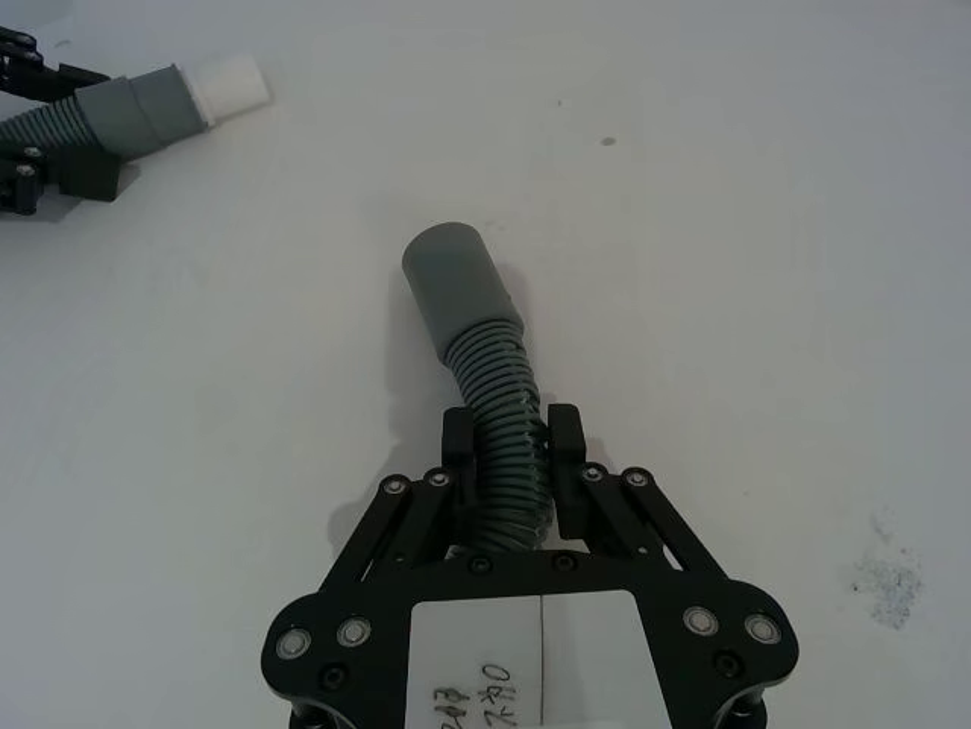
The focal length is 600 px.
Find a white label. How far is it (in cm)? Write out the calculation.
Pixel: (542, 653)
Edge pixels: (410, 659), (650, 659)
Span in the image = 650 - 410 = 240 px
Actual span: about 3.9 cm
Distance from the camera = focal length * actual span / span in the image = 600 * 3.9 / 240 = 9.8 cm
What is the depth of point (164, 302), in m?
0.20
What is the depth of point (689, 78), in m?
0.23
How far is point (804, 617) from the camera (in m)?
0.15
